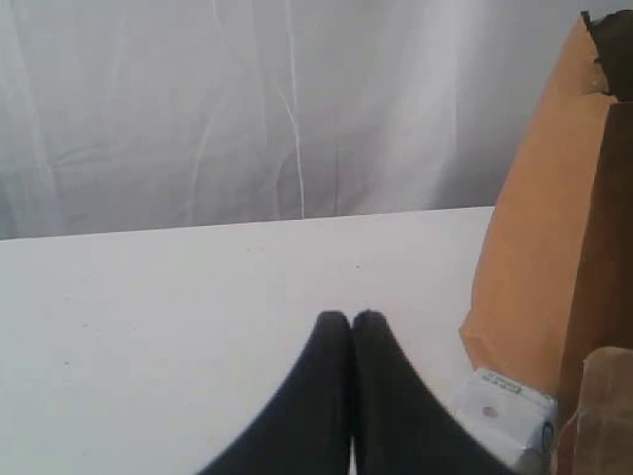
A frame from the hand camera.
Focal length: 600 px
The bare white tabletop near (x=136, y=333) is at a depth of 21.1in.
The spot at pixel (x=188, y=101) is at a depth of 29.4in.
The spot at pixel (x=204, y=275) is at a depth of 24.5in.
The spot at pixel (x=106, y=410) is at a depth of 17.8in.
The spot at pixel (x=22, y=185) is at a depth of 30.6in.
The spot at pixel (x=480, y=462) is at a depth of 2.8in.
Of the spot at pixel (x=92, y=457) and the spot at pixel (x=220, y=226), nearest the camera position is the spot at pixel (x=92, y=457).
Going straight from the spot at pixel (x=92, y=457) to the bare white tabletop near (x=136, y=333) covers 5.4in.
